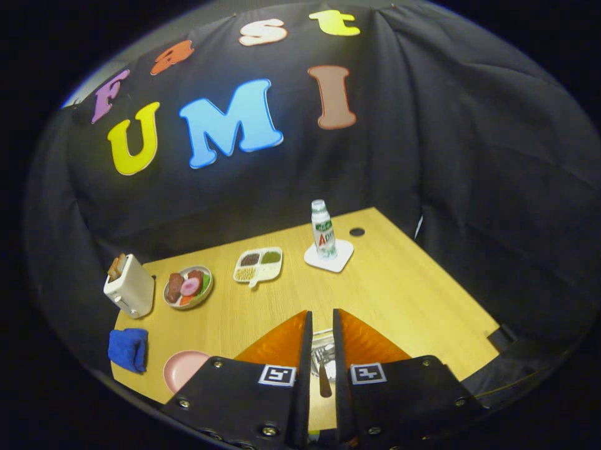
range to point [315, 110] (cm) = 59.9
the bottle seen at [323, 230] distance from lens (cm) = 55.6
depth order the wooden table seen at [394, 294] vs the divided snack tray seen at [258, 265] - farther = divided snack tray
